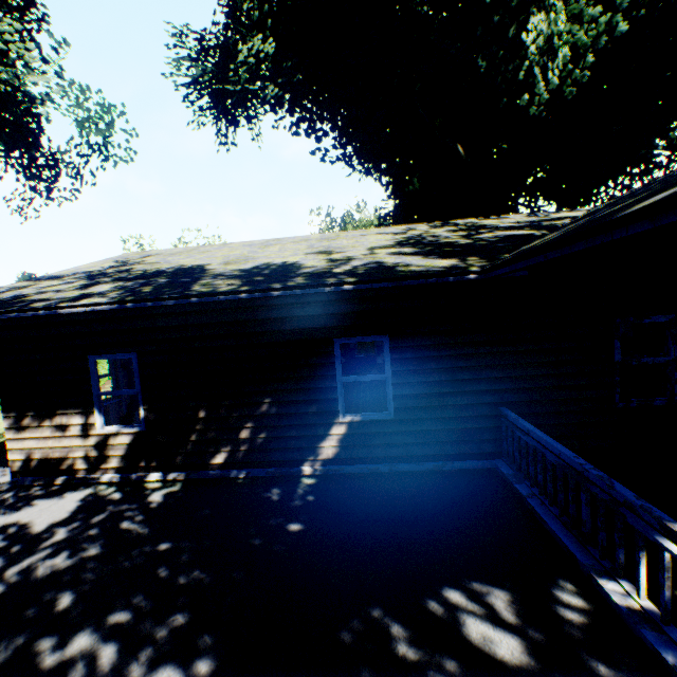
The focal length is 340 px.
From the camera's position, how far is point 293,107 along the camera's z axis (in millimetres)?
17891

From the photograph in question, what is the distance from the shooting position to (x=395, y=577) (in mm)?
3963

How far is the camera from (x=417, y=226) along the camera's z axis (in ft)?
35.0

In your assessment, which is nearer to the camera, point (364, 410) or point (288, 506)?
point (288, 506)

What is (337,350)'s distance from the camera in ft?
21.1

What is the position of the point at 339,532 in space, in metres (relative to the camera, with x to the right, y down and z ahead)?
(0.01, 2.78, 4.86)

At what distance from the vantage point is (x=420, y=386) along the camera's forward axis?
637 cm

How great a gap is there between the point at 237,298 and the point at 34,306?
11.3 feet

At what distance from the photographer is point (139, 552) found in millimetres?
4746

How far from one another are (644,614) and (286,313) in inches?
232

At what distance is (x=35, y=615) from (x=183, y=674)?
2169mm

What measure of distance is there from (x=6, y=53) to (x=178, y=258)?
9454 millimetres

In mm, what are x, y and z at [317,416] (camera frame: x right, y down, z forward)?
(-400, 1509, 6570)

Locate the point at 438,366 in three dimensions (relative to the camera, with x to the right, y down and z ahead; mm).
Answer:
(1865, 523, 6316)

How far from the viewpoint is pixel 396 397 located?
6418 mm

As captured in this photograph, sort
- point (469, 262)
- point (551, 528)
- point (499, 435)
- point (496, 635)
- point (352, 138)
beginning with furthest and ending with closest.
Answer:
point (352, 138), point (499, 435), point (469, 262), point (551, 528), point (496, 635)

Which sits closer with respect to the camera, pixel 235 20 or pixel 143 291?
pixel 143 291

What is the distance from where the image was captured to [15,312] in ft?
18.3

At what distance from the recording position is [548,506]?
15.5 ft

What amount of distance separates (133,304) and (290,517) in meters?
4.21

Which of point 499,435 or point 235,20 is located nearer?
point 499,435

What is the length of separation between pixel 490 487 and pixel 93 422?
7755 mm

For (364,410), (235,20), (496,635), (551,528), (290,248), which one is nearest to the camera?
(496,635)
